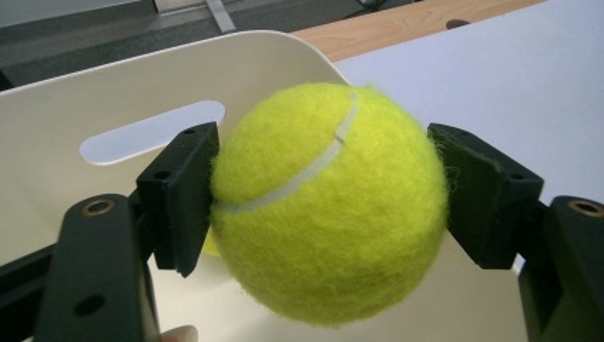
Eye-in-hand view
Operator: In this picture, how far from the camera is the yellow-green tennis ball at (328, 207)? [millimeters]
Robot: 74
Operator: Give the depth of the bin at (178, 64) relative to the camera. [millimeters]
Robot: 158
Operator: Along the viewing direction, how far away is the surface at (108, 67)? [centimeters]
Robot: 14
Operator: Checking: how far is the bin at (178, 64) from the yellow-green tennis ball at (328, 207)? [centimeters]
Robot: 13
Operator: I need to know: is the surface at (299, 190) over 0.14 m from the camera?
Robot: no
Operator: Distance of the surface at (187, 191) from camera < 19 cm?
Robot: yes
